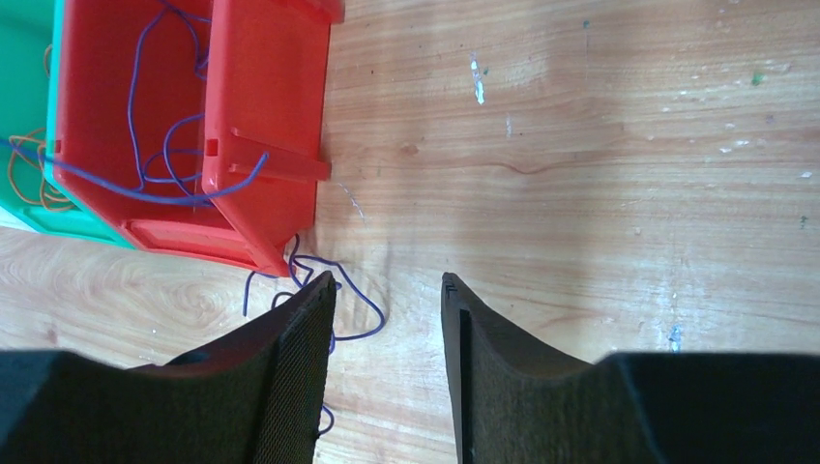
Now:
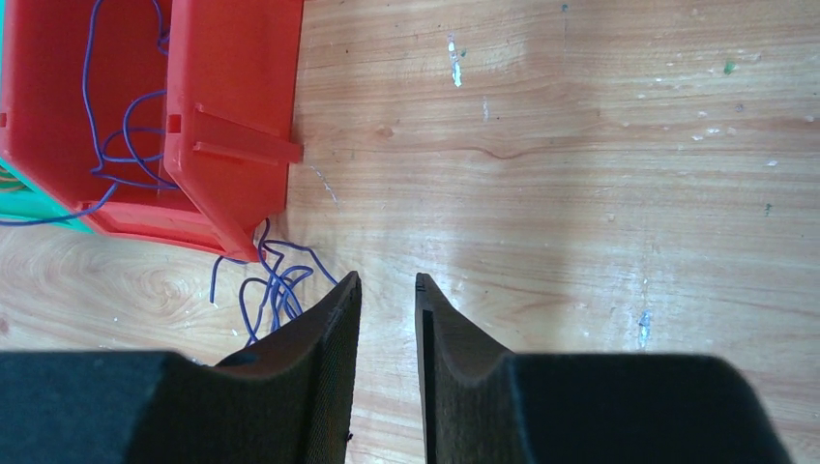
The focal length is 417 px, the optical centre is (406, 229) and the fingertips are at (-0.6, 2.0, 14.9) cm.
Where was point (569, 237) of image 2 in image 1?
[595, 251]
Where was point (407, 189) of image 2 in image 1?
[432, 205]
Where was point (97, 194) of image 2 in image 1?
[138, 213]
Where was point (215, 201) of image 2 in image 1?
[247, 219]
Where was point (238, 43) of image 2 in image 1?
[270, 68]
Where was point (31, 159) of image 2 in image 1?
[80, 181]
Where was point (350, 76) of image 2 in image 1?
[375, 96]
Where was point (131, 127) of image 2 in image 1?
[170, 149]
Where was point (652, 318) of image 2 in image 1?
[682, 333]
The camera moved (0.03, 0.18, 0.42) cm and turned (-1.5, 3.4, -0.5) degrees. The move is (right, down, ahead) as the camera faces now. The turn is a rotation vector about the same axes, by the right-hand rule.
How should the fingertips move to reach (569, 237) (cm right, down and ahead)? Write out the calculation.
Same point in image 1: (595, 251)
Lens distortion: small
Corrected for the turn = (595, 251) rotated by (1.5, -3.4, 0.5) degrees = (566, 241)
Disparity in y = 241 - 237 = 4 px, too small to triangulate
Depth by eye ≈ 17.6 cm
Right of the camera = (x - centre x) × depth / focal length = (569 - 406) × 17.6 / 417 = 6.9 cm
Down from the camera = (y - centre y) × depth / focal length = (237 - 229) × 17.6 / 417 = 0.3 cm
Offset = (right, down, depth) - fingertips = (6.9, 0.3, 17.6) - (-0.6, 2.0, 14.9) = (7.5, -1.7, 2.7) cm
Between the fingers? no
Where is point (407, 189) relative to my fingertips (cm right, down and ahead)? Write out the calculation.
Same point in image 1: (432, 205)
Lens distortion: small
Corrected for the turn = (432, 205) rotated by (1.5, -3.4, 0.5) degrees = (408, 194)
Disparity in y = 194 - 189 = 5 px, too small to triangulate
Depth by eye ≈ 20.4 cm
Right of the camera = (x - centre x) × depth / focal length = (407 - 406) × 20.4 / 417 = 0.0 cm
Down from the camera = (y - centre y) × depth / focal length = (189 - 229) × 20.4 / 417 = -2.0 cm
Offset = (right, down, depth) - fingertips = (0.0, -2.0, 20.4) - (-0.6, 2.0, 14.9) = (0.6, -4.0, 5.5) cm
Between the fingers? no
